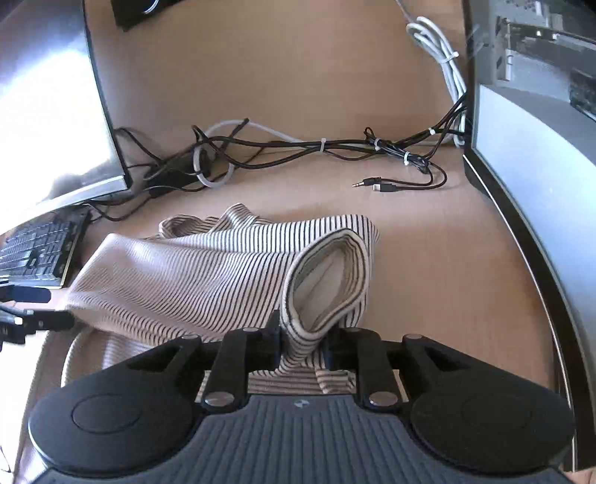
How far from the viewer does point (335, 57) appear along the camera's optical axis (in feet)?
0.967

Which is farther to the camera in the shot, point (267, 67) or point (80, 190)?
point (267, 67)

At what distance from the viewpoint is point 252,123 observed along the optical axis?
357 mm

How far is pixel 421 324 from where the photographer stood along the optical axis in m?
0.181

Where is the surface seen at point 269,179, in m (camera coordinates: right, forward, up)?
(-0.040, 0.357, 0.100)

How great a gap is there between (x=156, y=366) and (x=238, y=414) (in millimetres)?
34

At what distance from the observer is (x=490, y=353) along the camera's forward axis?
0.152m

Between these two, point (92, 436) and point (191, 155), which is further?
point (191, 155)

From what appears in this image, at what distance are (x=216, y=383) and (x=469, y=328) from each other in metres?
0.177

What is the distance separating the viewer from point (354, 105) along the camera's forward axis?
0.340 m

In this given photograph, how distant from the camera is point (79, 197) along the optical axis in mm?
265

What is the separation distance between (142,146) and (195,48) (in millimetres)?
201

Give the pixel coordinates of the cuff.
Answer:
[327,283]

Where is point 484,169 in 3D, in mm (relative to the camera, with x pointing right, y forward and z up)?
(206, 256, 96)

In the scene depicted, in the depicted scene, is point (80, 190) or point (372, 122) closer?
point (80, 190)

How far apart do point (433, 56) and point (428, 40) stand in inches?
0.95

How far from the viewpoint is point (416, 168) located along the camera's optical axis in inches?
12.50

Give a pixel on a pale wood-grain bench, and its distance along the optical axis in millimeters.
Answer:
(439, 261), 217 millimeters

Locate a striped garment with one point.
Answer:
[193, 276]

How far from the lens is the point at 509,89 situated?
18.7 cm
